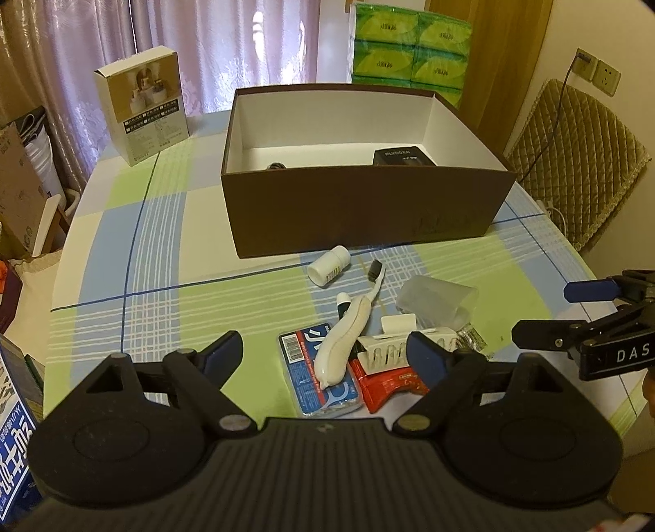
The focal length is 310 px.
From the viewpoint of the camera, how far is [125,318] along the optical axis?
0.946 ft

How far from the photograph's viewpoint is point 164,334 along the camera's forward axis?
11.15 inches

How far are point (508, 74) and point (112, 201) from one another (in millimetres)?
1099

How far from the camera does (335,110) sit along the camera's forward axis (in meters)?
0.465

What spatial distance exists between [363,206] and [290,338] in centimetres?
15.5

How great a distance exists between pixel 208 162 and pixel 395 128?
335mm

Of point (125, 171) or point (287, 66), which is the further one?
point (287, 66)

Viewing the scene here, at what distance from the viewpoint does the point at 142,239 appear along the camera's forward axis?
1.179 feet

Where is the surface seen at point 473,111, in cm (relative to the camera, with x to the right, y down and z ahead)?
(46.9, -47.2, 79.7)

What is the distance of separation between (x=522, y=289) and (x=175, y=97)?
63.7 centimetres

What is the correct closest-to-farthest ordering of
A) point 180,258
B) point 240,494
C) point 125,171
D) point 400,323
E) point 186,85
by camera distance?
1. point 240,494
2. point 400,323
3. point 180,258
4. point 125,171
5. point 186,85

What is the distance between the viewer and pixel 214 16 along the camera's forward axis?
958mm

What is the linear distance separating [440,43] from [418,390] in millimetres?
654

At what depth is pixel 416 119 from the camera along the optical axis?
49.6cm

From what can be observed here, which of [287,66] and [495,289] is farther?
[287,66]

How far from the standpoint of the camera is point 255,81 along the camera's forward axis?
4.146 ft

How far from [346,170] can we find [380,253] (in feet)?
0.437

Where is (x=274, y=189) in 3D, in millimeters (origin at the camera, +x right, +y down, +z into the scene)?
(-48, -68, 280)

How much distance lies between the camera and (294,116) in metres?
0.461

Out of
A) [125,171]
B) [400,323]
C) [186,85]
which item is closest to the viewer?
[400,323]

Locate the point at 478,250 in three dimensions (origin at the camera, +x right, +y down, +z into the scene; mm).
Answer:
(214, -15, 388)

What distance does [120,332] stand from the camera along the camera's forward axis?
27.7 cm
